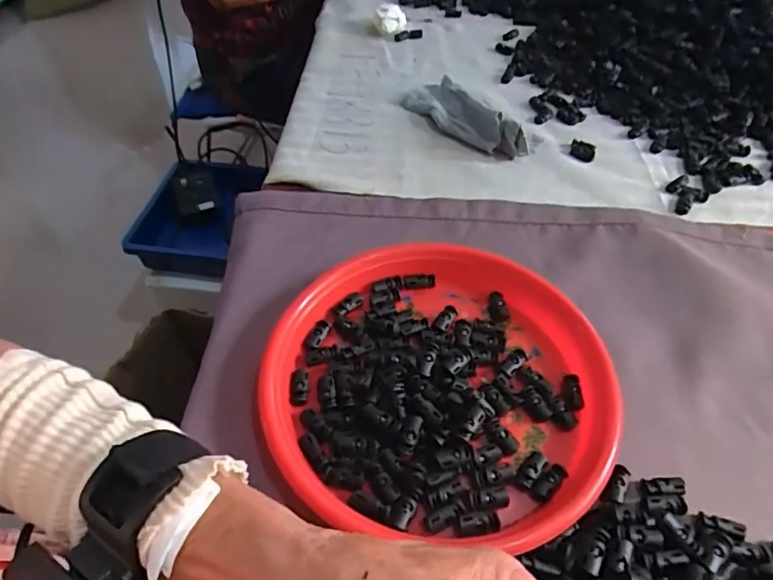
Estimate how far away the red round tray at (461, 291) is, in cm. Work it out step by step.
Edge pixels: (257, 397), (623, 397)
Actual size ≈ 27.7 cm
Size in the image = 623 − 257 = 366 px
Focal length ≈ 530 px
Depth = focal length × actual size ÷ size in the image = 530 × 27.7 ÷ 366 = 40.1 cm
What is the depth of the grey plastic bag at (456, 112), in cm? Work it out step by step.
Edge pixels: (418, 86), (527, 155)
Actual size ≈ 15.3 cm
Size in the image = √((527 − 418)² + (155 − 86)²) = 129 px
Depth = focal length × actual size ÷ size in the image = 530 × 15.3 ÷ 129 = 62.9 cm
